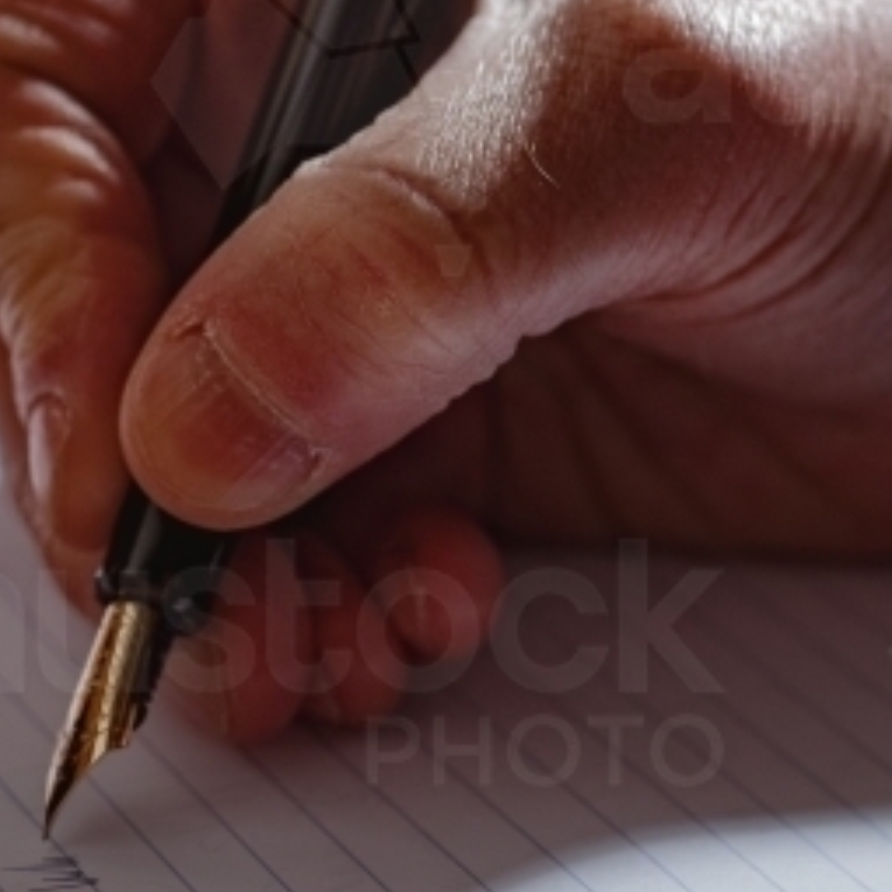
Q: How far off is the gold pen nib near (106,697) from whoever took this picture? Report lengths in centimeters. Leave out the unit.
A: 41.4
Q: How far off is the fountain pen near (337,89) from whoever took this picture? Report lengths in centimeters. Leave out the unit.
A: 44.9
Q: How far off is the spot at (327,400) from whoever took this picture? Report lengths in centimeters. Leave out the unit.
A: 41.5
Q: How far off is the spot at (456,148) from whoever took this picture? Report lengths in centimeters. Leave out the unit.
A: 42.0
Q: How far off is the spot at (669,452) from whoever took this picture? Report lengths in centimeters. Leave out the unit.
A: 47.1
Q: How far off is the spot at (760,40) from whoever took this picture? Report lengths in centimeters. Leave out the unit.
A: 44.6
